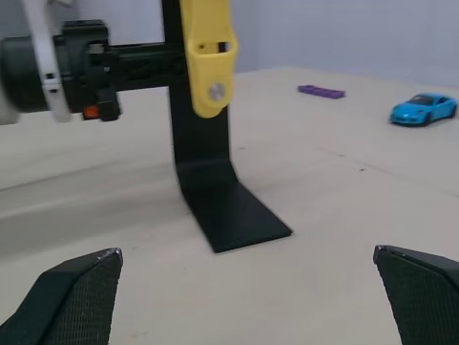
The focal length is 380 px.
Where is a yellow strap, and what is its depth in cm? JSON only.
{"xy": [205, 10], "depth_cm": 20.7}
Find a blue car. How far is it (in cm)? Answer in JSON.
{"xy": [427, 107], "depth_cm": 44.5}
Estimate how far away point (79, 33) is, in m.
0.229
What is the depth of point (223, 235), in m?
0.247
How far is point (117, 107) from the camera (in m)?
0.250
